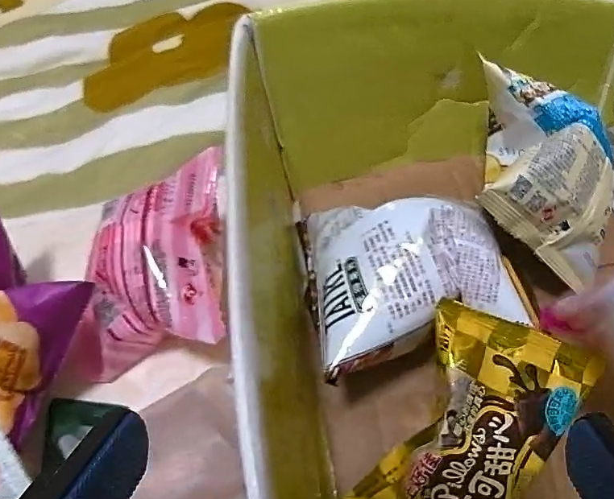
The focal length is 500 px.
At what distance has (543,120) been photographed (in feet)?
0.792

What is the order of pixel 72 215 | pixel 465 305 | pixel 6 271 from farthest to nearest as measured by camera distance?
pixel 72 215 → pixel 6 271 → pixel 465 305

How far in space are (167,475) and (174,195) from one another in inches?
5.65

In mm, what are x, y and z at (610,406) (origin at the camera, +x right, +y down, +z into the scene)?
(169, 88, 232)

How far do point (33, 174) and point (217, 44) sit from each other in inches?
12.71

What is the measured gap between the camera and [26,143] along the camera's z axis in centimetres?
64.4

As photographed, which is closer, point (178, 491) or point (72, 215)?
point (178, 491)

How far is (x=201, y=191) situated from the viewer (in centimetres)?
26.4

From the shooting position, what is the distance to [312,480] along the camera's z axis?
182 millimetres

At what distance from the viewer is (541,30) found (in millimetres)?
260

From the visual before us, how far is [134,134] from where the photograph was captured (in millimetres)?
616

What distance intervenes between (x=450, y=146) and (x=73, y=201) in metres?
0.470

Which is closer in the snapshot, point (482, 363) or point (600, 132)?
point (482, 363)

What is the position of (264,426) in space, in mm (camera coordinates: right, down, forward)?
(-13, 50, 137)

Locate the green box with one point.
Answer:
[271,264]

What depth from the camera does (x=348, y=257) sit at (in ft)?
0.736

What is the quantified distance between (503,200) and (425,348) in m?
0.094

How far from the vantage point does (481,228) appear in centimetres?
22.5
